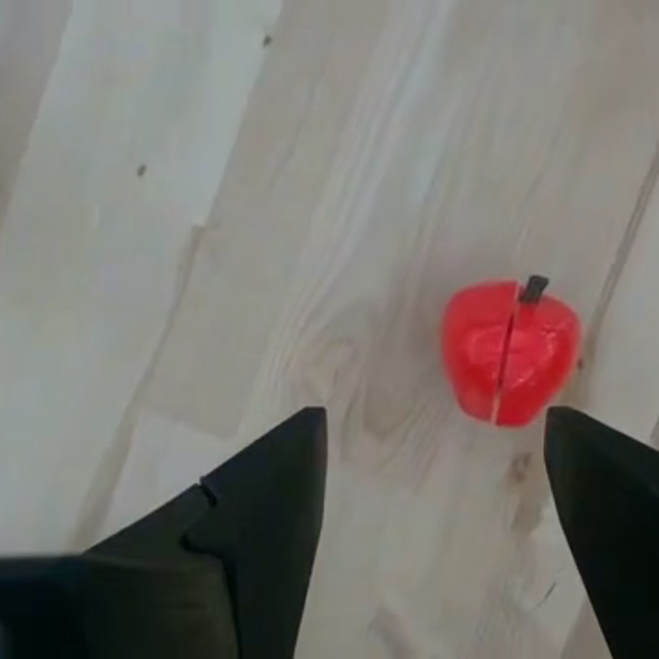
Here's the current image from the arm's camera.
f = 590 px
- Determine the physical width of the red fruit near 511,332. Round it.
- around 5 cm
